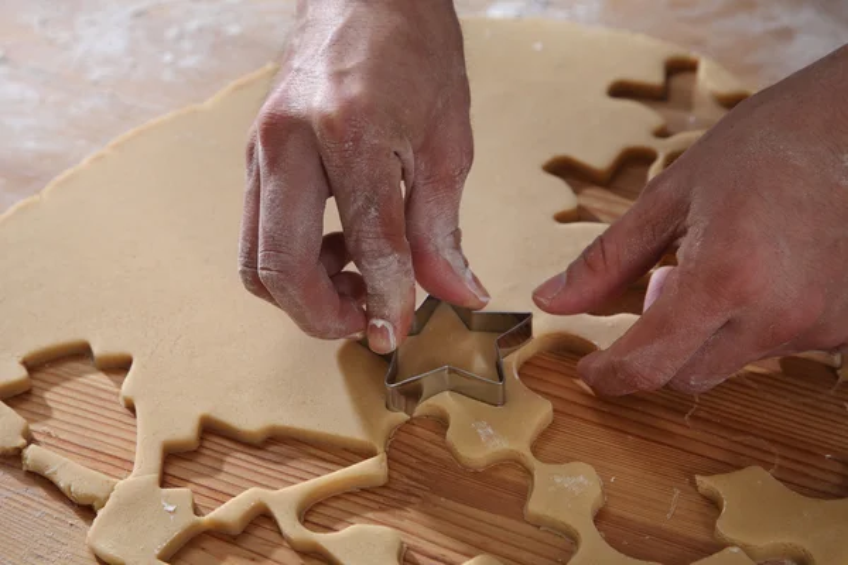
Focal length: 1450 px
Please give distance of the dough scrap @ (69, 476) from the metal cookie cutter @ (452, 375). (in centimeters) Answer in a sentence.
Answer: The real-world distance between the dough scrap @ (69, 476) and the metal cookie cutter @ (452, 375) is approximately 14.8cm.
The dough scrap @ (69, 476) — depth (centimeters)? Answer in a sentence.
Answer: Measured from the camera, the dough scrap @ (69, 476) is 53.4cm away.
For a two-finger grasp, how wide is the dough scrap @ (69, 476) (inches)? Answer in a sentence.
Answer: Side to side, the width of the dough scrap @ (69, 476) is about 0.5in.
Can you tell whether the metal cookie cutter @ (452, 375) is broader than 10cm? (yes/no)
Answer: no
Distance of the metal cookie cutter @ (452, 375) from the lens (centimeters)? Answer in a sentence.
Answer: The z-distance from the camera to the metal cookie cutter @ (452, 375) is 55.3cm.
